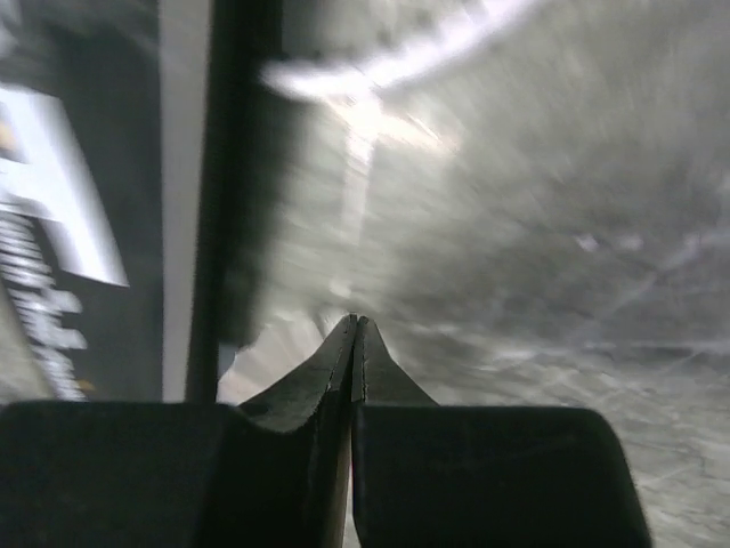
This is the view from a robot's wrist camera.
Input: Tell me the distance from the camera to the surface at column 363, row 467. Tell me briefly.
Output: Estimated at 3.2cm.
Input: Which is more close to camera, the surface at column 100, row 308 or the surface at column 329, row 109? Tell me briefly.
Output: It's the surface at column 329, row 109.
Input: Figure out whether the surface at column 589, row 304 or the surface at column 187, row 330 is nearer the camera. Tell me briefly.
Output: The surface at column 589, row 304, I think.
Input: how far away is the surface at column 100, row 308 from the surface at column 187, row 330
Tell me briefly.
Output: The distance is about 5.8cm.
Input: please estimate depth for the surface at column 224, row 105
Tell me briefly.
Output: Approximately 11.5cm.
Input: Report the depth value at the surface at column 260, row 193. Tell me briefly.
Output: Somewhere near 15.7cm.
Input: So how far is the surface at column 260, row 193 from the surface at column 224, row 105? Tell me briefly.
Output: About 4.5cm, straight-line.
